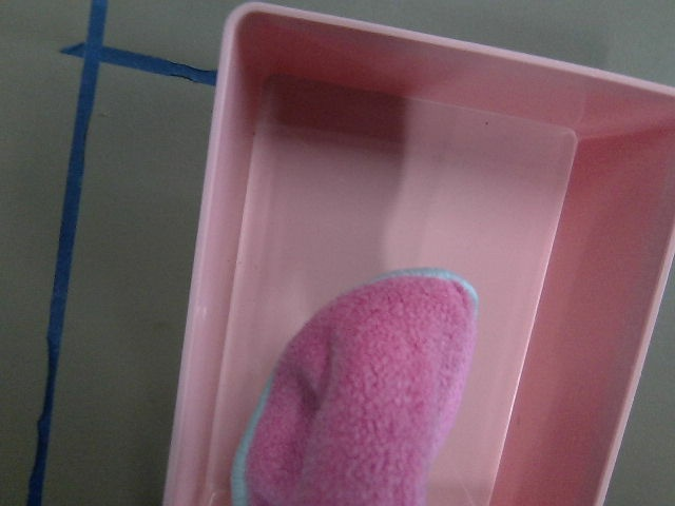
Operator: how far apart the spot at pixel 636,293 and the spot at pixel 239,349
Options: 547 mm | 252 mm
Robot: 252 mm
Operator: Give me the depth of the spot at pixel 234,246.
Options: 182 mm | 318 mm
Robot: 318 mm
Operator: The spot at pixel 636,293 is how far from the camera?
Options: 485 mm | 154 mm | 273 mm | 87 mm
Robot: 273 mm
